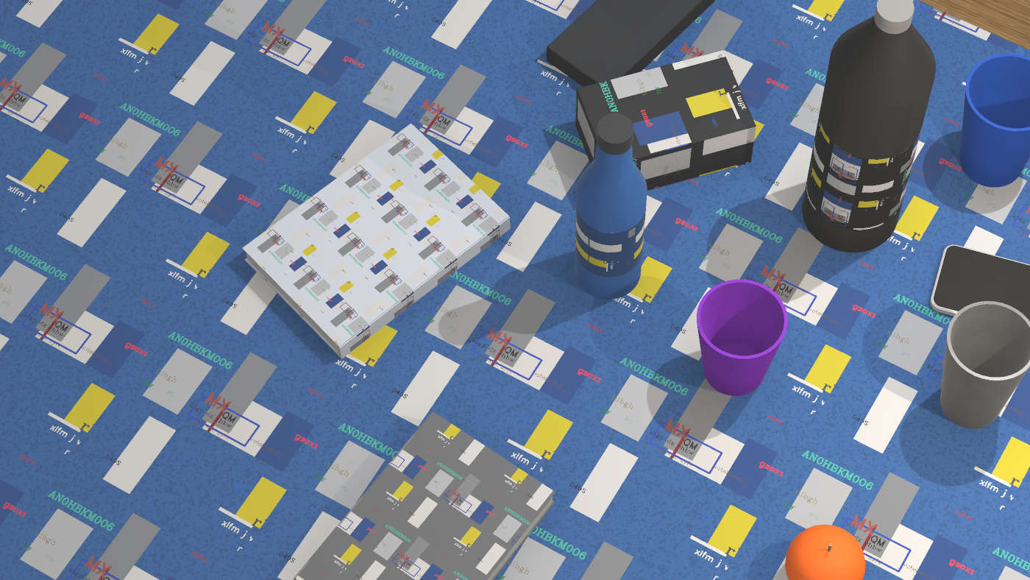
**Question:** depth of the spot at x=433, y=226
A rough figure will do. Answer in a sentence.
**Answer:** The distance from the camera to the spot at x=433, y=226 is 2.1 metres.

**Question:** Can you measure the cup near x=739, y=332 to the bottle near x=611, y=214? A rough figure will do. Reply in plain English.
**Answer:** Straight-line distance, the cup near x=739, y=332 to the bottle near x=611, y=214: 0.2 metres.

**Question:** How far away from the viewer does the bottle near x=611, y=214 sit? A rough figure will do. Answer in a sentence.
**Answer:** The distance between the lens and the bottle near x=611, y=214 is 2.0 metres.

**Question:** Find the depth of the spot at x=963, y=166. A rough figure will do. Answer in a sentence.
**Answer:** Relative to the camera, the spot at x=963, y=166 sits at a depth of 2.2 metres.

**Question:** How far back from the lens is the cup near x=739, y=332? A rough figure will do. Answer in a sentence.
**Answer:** The range from the camera to the cup near x=739, y=332 is 2.1 metres.

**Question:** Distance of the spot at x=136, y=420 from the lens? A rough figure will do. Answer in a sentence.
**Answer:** The spot at x=136, y=420 has a depth from the camera of 2.0 metres.

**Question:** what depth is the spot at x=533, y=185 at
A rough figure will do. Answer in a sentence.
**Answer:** The distance from the camera to the spot at x=533, y=185 is 2.2 metres.

